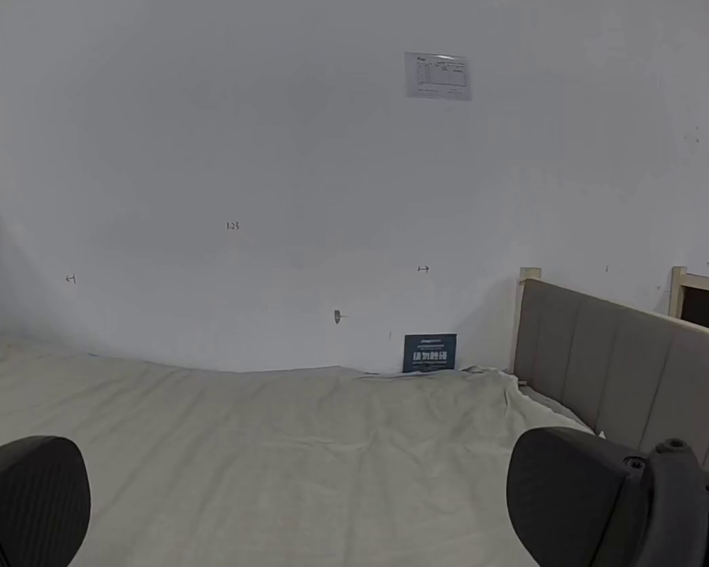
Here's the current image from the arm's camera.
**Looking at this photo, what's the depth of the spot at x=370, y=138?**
114.5 cm

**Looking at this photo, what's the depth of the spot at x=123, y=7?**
99.8 cm

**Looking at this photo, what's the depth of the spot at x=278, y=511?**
55.1 cm

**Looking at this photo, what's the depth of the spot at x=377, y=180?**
116.5 cm

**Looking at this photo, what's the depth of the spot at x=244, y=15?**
104.9 cm

